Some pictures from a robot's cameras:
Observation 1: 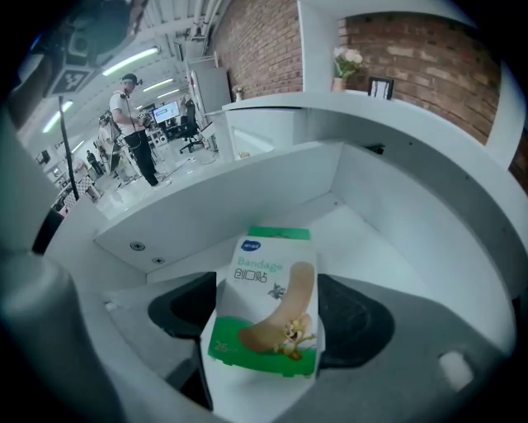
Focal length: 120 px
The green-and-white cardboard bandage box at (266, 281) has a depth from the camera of 8.3 cm.
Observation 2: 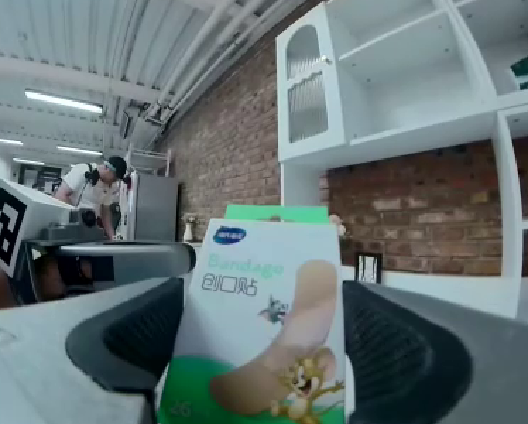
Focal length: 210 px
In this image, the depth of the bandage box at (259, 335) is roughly 8.3 cm.
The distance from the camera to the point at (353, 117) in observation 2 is 65.1 cm.
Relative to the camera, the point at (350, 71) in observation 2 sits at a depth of 66.4 cm.
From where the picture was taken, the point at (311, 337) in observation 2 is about 8.2 cm away.
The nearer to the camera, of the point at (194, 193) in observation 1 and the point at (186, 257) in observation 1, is the point at (194, 193) in observation 1.
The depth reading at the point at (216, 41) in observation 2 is 151.6 cm.
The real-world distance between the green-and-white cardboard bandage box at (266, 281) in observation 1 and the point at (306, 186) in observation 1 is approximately 10.8 cm.
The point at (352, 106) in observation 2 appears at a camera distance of 65.3 cm.
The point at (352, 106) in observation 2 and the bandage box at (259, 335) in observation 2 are 76.8 cm apart.
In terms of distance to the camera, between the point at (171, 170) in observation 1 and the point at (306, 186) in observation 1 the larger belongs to the point at (171, 170) in observation 1.
